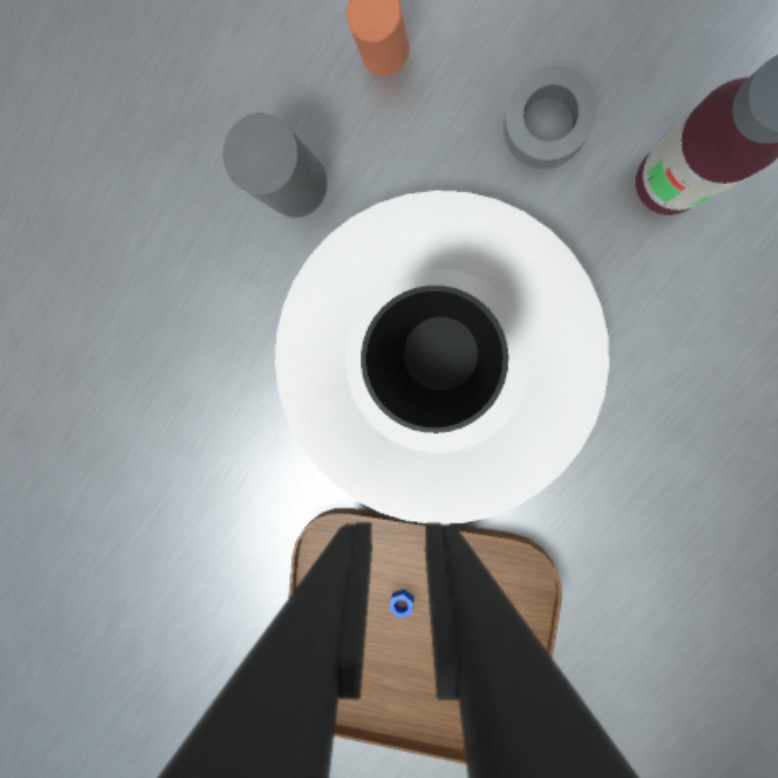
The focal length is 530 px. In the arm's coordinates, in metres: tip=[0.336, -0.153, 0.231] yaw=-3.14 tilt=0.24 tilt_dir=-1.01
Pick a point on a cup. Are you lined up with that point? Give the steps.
Cup: at (434, 360)
Going straight down, the gripper lands at: (452, 377)
Gap right in the image ~ -0.012 m
Gap up in the image ~ 0.012 m
Image right, in the arm's axes = (cos(yaw), sin(yaw)) = (cos(-3.14), sin(-3.14)) = (-1.000, -0.002)
Image up, in the arm's axes = (-sin(yaw), cos(yaw)) = (0.002, -1.000)
Move = gap right * image right + gap up * image up = -0.012 * (-1.000, -0.002) + 0.012 * (0.002, -1.000) = (0.012, -0.012) m
Target = tip + move = (0.336, -0.153) + (0.012, -0.012) = (0.348, -0.165) m
Length of the move = sqrt(0.012**2 + (-0.012)**2) = 0.017 m
Lined up (within 0.02 m)? 0.017 < 0.02, so yes
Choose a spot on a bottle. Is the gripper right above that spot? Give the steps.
Bottle: at (734, 133)
Going straight down, the gripper lands at: (452, 377)
Gap right in the image ~ 0.122 m
Gap up in the image ~ 0.116 m
Image right, in the arm's axes = (cos(yaw), sin(yaw)) = (cos(-3.14), sin(-3.14)) = (-1.000, -0.002)
Image up, in the arm's axes = (-sin(yaw), cos(yaw)) = (0.002, -1.000)
Move = gap right * image right + gap up * image up = 0.122 * (-1.000, -0.002) + 0.116 * (0.002, -1.000) = (-0.122, -0.116) m
Target = tip + move = (0.336, -0.153) + (-0.122, -0.116) = (0.214, -0.269) m
Length of the move = sqrt((-0.122)**2 + (-0.116)**2) = 0.168 m
Lined up (within 0.02 m)? 0.168 >= 0.02, so no
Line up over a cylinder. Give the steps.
Cylinder: at (273, 166)
Going straight down, the gripper lands at: (452, 377)
Gap right in the image ~ -0.100 m
Gap up in the image ~ 0.123 m
Image right, in the arm's axes = (cos(yaw), sin(yaw)) = (cos(-3.14), sin(-3.14)) = (-1.000, -0.002)
Image up, in the arm's axes = (-sin(yaw), cos(yaw)) = (0.002, -1.000)
Move = gap right * image right + gap up * image up = -0.100 * (-1.000, -0.002) + 0.123 * (0.002, -1.000) = (0.100, -0.123) m
Target = tip + move = (0.336, -0.153) + (0.100, -0.123) = (0.436, -0.276) m
Length of the move = sqrt(0.100**2 + (-0.123)**2) = 0.159 m
Lined up already (within 0.02 m)? 0.159 >= 0.02, so no
